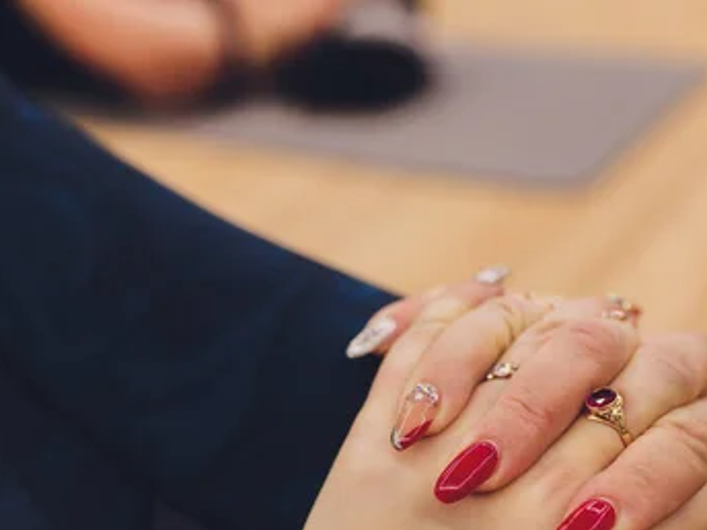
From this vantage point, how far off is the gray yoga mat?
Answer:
2.44 m
